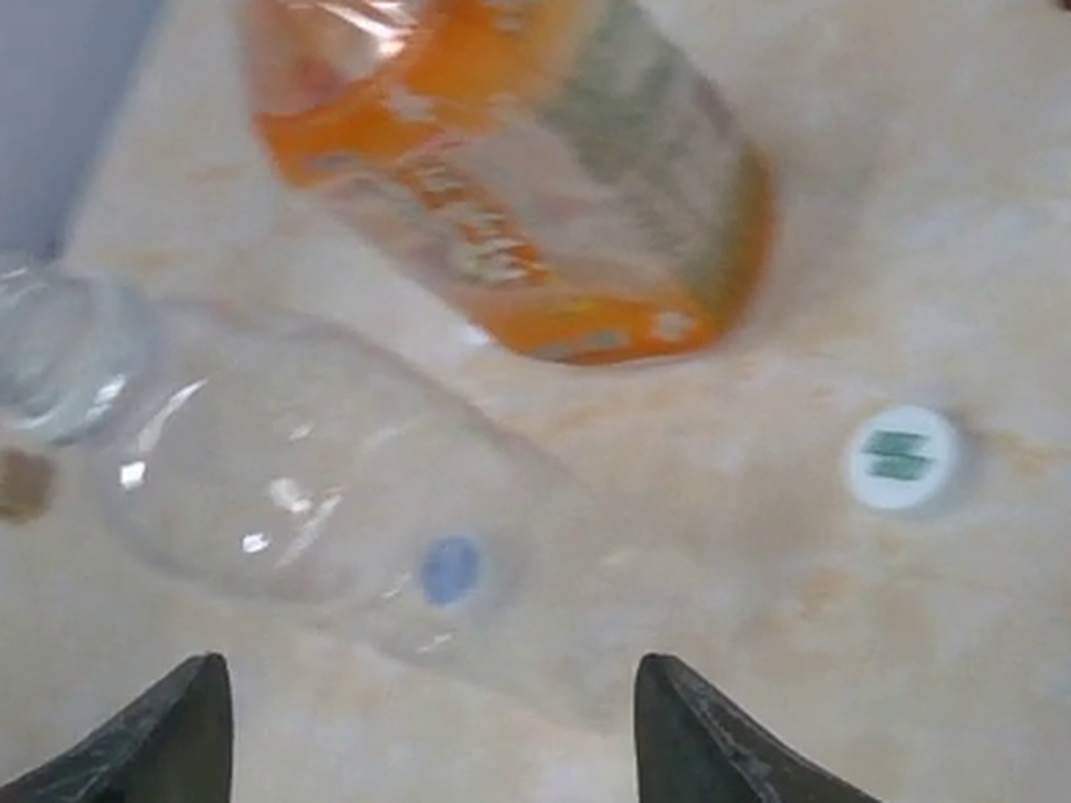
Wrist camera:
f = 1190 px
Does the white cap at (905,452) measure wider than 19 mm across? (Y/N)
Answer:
Y
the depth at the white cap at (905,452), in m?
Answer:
It's roughly 0.299 m from the lens.
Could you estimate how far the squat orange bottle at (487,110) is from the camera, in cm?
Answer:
Looks like 27.5 cm.
